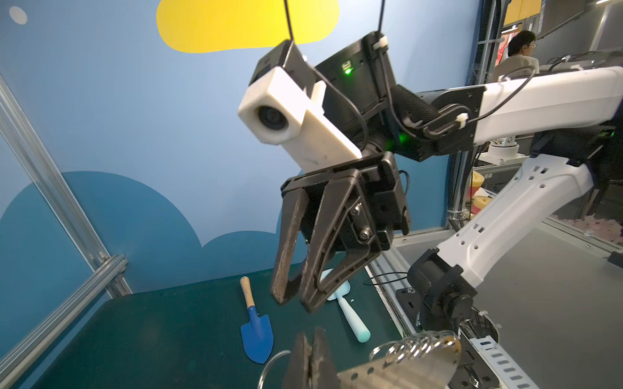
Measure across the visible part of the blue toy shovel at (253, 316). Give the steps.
Actual span: about 19.6 cm
Edge pixels: (246, 277), (262, 363)
Span in the image = sqrt((262 - 246)^2 + (363 - 277)^2) = 87 px
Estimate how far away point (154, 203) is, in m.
0.549
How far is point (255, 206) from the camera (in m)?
0.589
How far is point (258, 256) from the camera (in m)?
0.646
